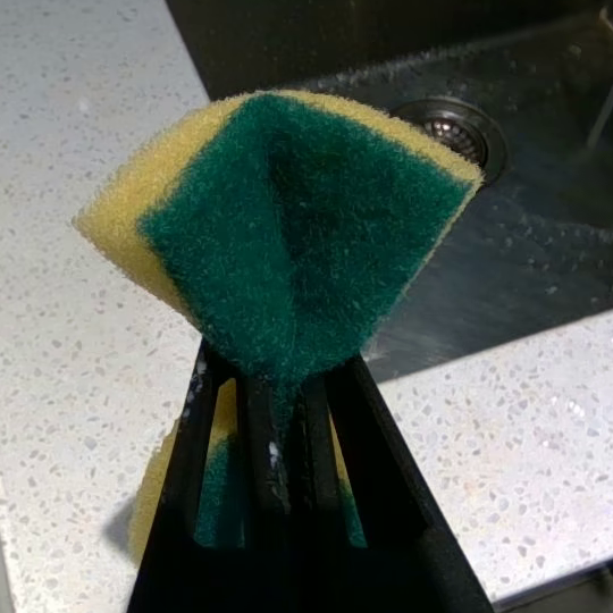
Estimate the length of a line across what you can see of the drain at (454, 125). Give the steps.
True size ~ 9.7 cm
Edge pixels: (420, 100), (504, 161)
Size in the image = sqrt((504 - 420)**2 + (161 - 100)**2) = 104 px
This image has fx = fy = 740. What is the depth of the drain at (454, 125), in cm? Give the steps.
Depth = focal length * true size / size in the image = 740 * 9.7 / 104 = 69.0 cm
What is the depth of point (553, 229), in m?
0.631
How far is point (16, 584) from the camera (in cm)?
29.0
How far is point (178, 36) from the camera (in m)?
0.443
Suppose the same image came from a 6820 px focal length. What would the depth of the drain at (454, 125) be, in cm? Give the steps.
Depth = focal length * true size / size in the image = 6820 * 9.7 / 104 = 636.1 cm
